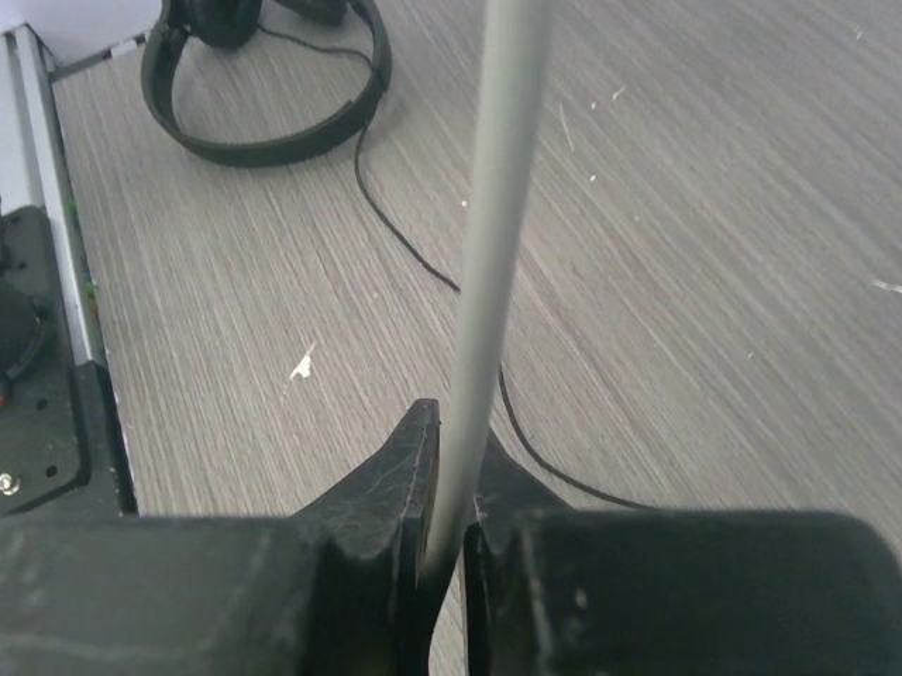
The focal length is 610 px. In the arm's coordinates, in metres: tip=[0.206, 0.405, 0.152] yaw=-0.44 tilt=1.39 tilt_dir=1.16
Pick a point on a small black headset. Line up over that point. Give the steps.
Small black headset: at (276, 151)
Going straight down, the gripper lands at: (487, 538)
Offset right in the picture ≈ -0.117 m
Offset up in the picture ≈ 0.223 m
Picture right, in the arm's axes = (cos(yaw), sin(yaw)) = (cos(-0.44), sin(-0.44)) = (0.905, -0.426)
Picture up, in the arm's axes = (-sin(yaw), cos(yaw)) = (0.426, 0.905)
Move = offset right · picture right + offset up · picture up = -0.117 · (0.905, -0.426) + 0.223 · (0.426, 0.905) = (-0.011, 0.252) m
Goal = tip + move = (0.206, 0.405) + (-0.011, 0.252) = (0.195, 0.657) m
Distance to move = √((-0.011)² + 0.252²) = 0.252 m
Already lined up (within 0.02 m)? 0.252 ≥ 0.02, so no
